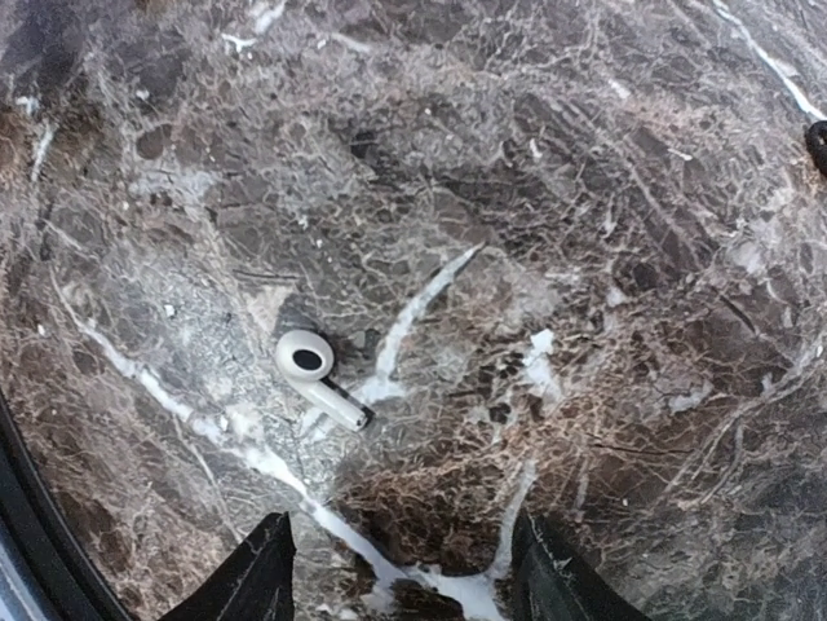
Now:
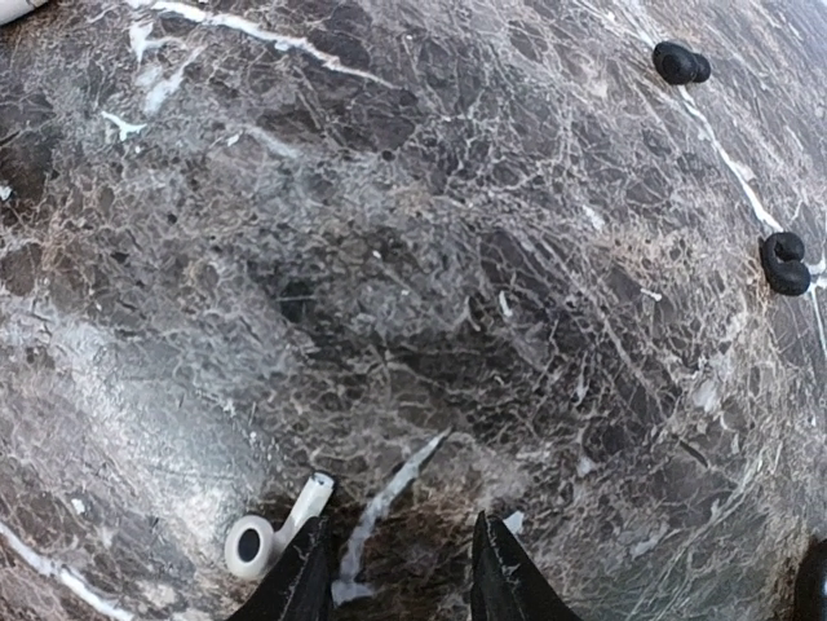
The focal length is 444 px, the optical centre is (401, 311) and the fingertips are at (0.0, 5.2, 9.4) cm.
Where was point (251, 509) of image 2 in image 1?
[308, 304]
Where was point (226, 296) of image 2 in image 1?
[310, 143]
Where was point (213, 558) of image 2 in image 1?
[270, 350]
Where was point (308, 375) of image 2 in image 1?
[367, 196]
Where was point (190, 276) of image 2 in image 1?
[284, 132]
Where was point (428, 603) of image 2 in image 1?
[454, 413]
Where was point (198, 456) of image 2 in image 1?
[273, 260]
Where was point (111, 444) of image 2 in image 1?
[206, 256]
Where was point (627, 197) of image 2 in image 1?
[653, 76]
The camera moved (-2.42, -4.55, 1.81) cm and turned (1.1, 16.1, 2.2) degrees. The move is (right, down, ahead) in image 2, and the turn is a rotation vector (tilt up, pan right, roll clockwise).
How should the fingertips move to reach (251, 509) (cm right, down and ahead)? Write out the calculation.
Match in image 1: (308, 304)
Lens distortion: too large to triangulate
Depth ≈ 9.5 cm
Right of the camera ≈ -3.6 cm
Down from the camera ≈ 4.7 cm
From the fingertips = (right, down, depth) - fingertips = (-3.6, 4.7, 9.5) - (0.0, 5.2, 9.4) = (-3.6, -0.5, 0.1) cm
Between the fingers? maybe
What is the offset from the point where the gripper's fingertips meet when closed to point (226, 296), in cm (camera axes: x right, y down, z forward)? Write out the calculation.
Match in image 1: (310, 143)
Lens distortion: too large to triangulate
Depth ≈ 10.2 cm
Right of the camera ≈ -4.2 cm
Down from the camera ≈ -0.4 cm
From the fingertips = (right, down, depth) - fingertips = (-4.2, -0.4, 10.2) - (0.0, 5.2, 9.4) = (-4.2, -5.6, 0.8) cm
Between the fingers? no
